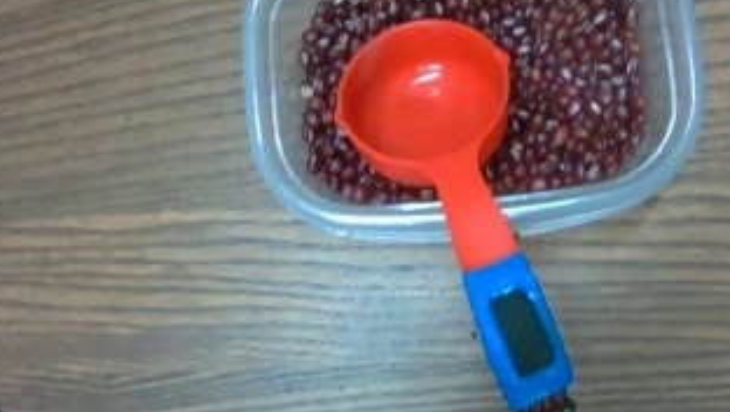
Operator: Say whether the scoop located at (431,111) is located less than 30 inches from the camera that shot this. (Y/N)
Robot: Y
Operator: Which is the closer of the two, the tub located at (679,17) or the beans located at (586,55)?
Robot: tub
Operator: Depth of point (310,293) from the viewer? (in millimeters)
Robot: 340
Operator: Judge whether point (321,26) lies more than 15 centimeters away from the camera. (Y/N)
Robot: Y
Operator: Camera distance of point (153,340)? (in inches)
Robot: 13.8
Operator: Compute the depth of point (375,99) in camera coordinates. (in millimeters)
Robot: 298
